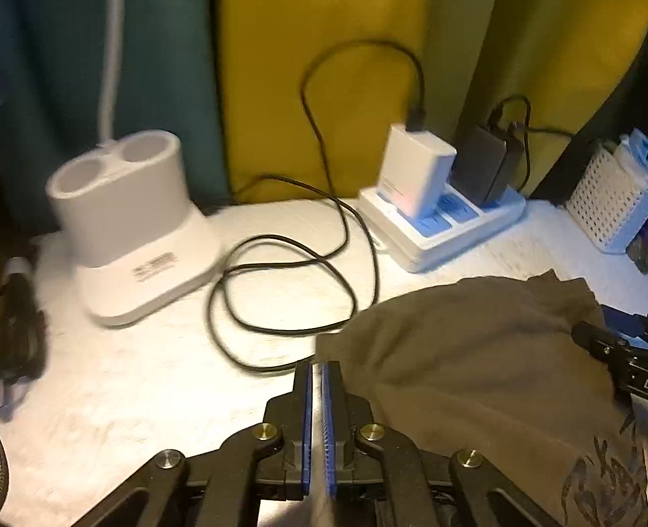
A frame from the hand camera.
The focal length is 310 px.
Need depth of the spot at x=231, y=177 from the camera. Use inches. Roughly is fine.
9 inches.
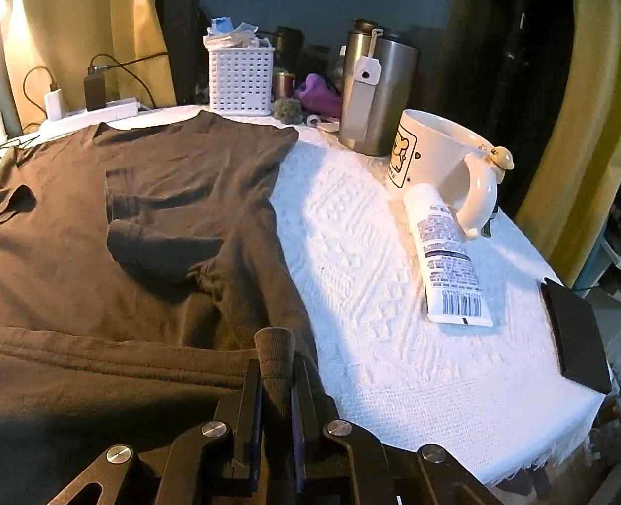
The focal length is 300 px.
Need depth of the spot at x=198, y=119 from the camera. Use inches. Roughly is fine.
14 inches.
